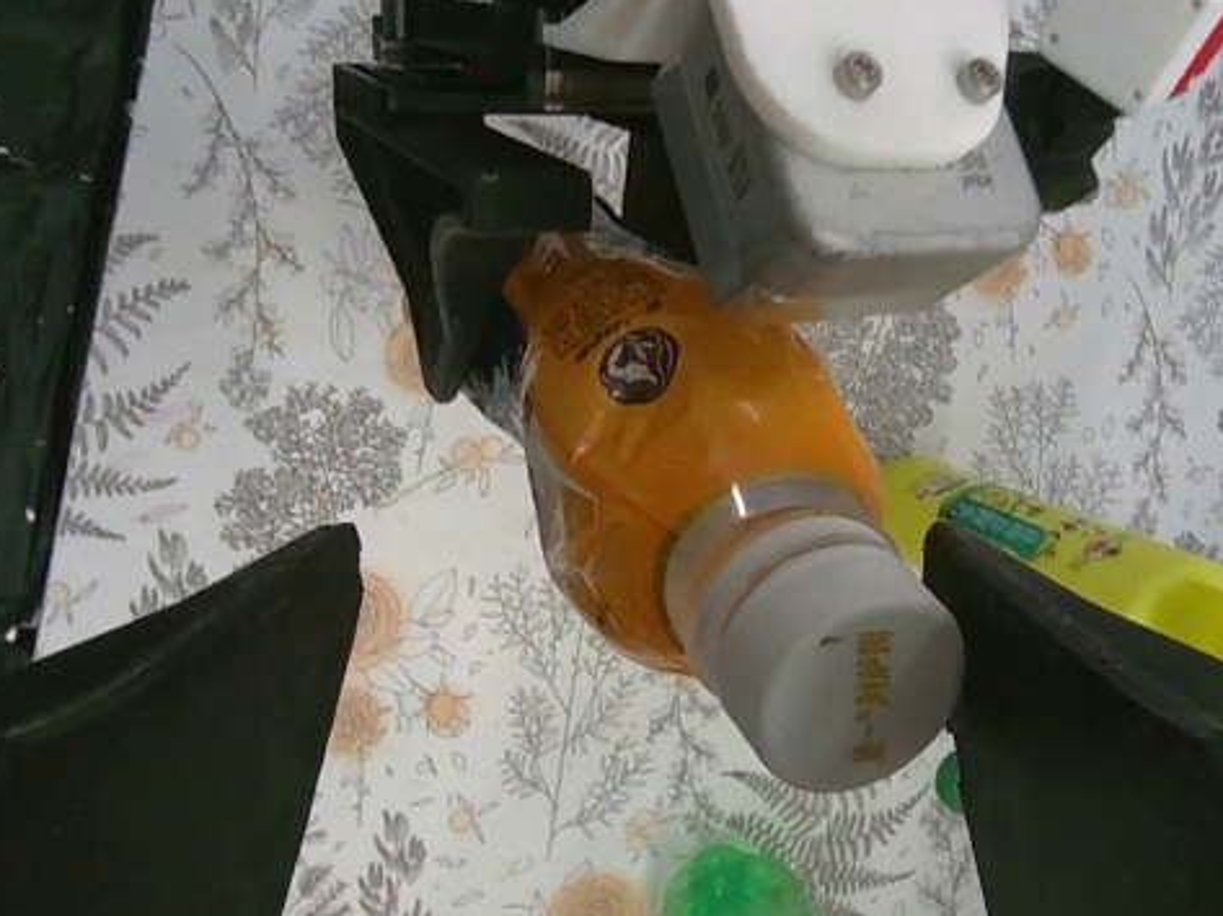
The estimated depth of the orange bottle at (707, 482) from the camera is 13.6 centimeters.
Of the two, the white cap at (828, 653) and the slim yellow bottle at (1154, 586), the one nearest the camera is the white cap.
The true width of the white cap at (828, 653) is 2.7 centimeters.
